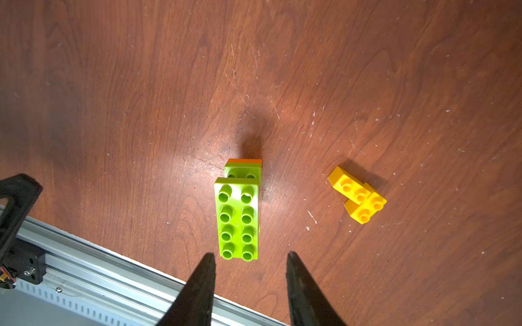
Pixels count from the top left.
Prompt: does the gripper need to shift left to line up with the green toy block located at (x=238, y=219)
True or false?
Response: true

Prompt: How much reach is still needed along the approach axis to get level with the green toy block located at (x=238, y=219)?
Response: Looks like 4.3 cm.

